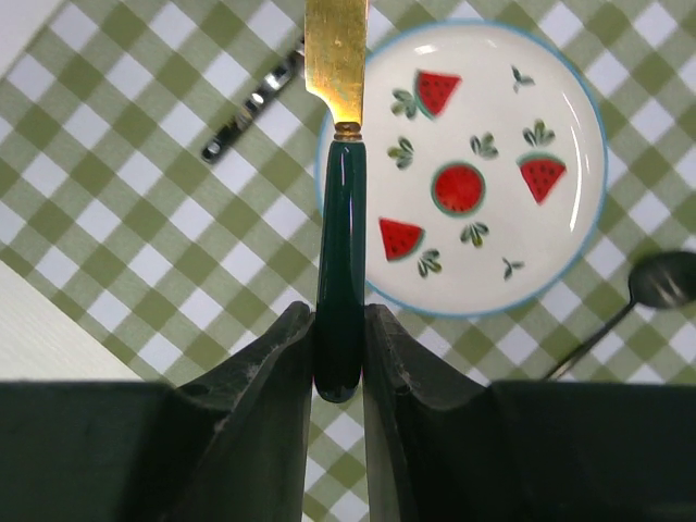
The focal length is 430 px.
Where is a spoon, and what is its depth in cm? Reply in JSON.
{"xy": [663, 277], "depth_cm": 31.6}
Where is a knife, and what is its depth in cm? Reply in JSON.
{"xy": [334, 24], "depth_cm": 10.3}
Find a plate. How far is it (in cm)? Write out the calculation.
Pixel: (484, 131)
Edge pixels: (480, 21), (489, 313)
Size in pixels = sqrt((489 - 480)^2 + (313 - 21)^2) = 292 px
Real size ≈ 20.3 cm
Depth = focal length * real size / size in pixels = 430 * 20.3 / 292 = 29.9 cm
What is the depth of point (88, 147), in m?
0.31
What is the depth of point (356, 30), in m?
0.10
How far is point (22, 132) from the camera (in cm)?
30.7
